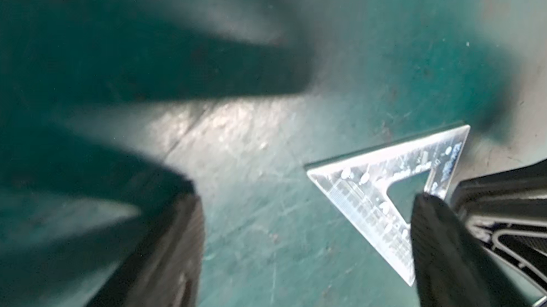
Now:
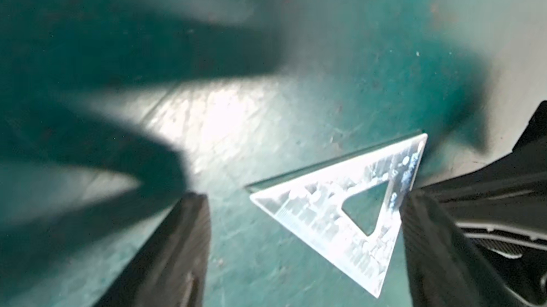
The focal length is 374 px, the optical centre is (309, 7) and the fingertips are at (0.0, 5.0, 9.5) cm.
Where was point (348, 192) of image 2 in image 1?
[393, 177]
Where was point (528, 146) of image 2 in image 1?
out of view
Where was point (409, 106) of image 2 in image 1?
[454, 96]
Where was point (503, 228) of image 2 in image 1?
out of view
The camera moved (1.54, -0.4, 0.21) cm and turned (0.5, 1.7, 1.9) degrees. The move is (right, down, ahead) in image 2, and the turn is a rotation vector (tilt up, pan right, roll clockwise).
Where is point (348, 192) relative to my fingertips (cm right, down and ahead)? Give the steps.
In image 1: (393, 177)
Lens distortion: small
Corrected for the turn = (393, 177) rotated by (-0.5, -1.7, -1.9) degrees = (387, 177)
Disparity in x = 387 - 348 = 39 px
Pixels from centre = 387 - 309 = 78 px
Depth = (focal length · move right - pixels from centre · move ahead) / disparity = (374 · 1.54 - 78 · 0.21) / 39 = (575.96 - 16.38) / 39 = 559.58 / 39 = 14.3 cm
Right of the camera ≈ 1.5 cm
Down from the camera ≈ 6.7 cm
Offset = (right, down, depth) - fingertips = (1.5, 6.7, 14.3) - (0.0, 5.0, 9.5) = (1.5, 1.7, 4.8) cm
Would closing now pinch that exact spot? no
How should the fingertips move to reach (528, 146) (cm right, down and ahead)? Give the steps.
In image 1: out of view, so can't triangulate
Estimated depth ≈ 17.1 cm
Right of the camera ≈ 10.0 cm
Down from the camera ≈ 6.0 cm
Offset = (right, down, depth) - fingertips = (10.0, 6.0, 17.1) - (0.0, 5.0, 9.5) = (10.0, 1.0, 7.6) cm
Would closing now pinch that exact spot? no
